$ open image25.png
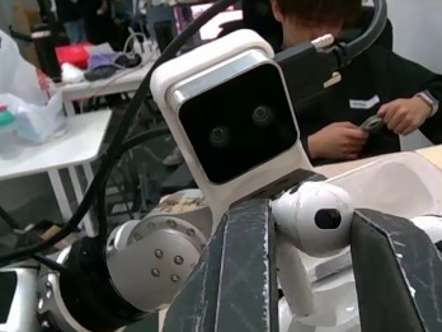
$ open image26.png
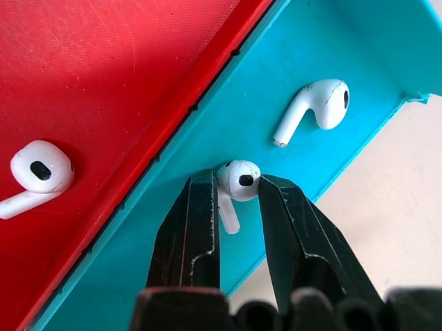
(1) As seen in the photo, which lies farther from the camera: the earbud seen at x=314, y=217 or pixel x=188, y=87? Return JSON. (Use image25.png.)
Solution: {"value": "pixel x=188, y=87"}
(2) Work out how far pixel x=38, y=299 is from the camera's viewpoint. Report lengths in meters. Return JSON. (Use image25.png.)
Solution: {"value_m": 0.322}
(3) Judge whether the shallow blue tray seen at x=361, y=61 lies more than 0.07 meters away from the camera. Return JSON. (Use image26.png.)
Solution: {"value": true}
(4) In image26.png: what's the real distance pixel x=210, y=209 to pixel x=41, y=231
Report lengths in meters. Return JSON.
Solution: {"value_m": 0.066}
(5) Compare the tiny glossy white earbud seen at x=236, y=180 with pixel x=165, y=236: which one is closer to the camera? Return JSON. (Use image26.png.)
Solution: {"value": "pixel x=165, y=236"}
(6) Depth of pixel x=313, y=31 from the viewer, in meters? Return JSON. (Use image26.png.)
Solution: {"value_m": 0.092}
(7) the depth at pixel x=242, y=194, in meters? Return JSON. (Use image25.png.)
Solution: {"value_m": 0.199}
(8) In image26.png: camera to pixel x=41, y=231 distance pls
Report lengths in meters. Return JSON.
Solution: {"value_m": 0.095}
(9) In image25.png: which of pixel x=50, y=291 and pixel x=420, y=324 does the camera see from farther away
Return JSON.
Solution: {"value": "pixel x=50, y=291"}
